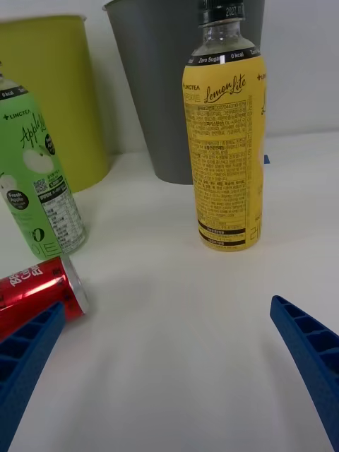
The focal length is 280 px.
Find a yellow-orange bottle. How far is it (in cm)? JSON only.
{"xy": [225, 88], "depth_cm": 18.9}
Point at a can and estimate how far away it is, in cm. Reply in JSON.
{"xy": [22, 297], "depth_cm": 19.8}
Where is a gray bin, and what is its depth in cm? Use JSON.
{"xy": [155, 47], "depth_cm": 30.8}
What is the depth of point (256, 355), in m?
0.183
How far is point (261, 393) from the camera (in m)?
0.164
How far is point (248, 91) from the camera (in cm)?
19.2
